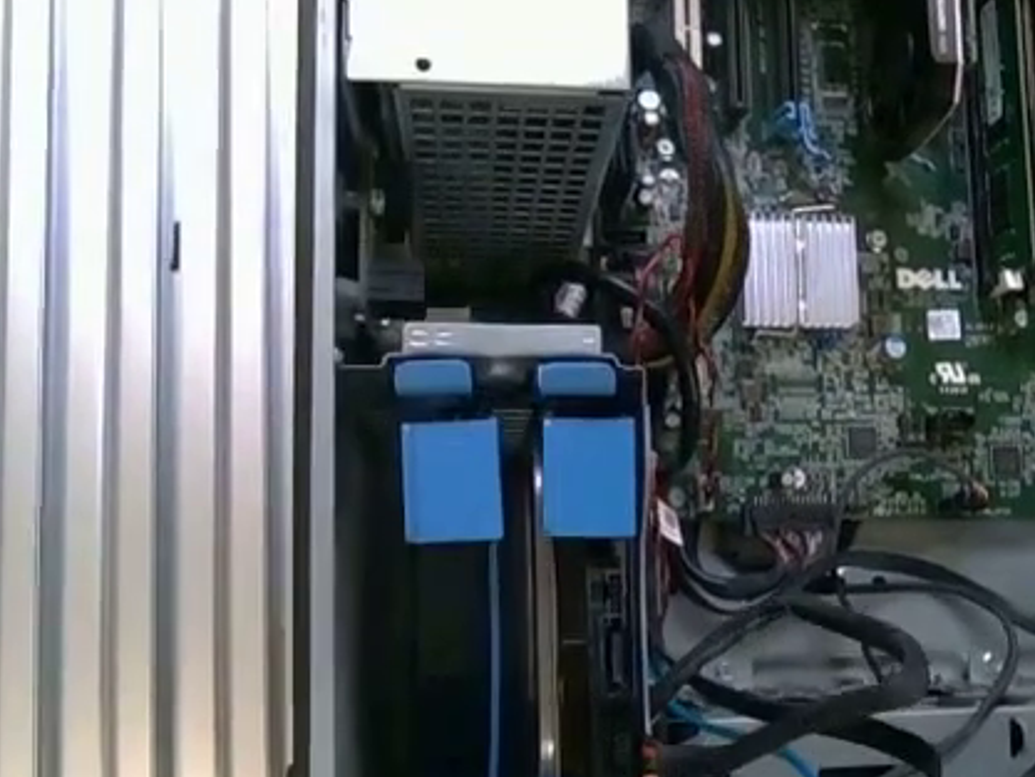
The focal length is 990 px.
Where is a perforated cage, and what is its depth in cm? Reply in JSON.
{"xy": [510, 165], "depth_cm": 25.0}
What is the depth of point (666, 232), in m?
0.366
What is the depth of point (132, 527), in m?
0.352
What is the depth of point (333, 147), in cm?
20.3
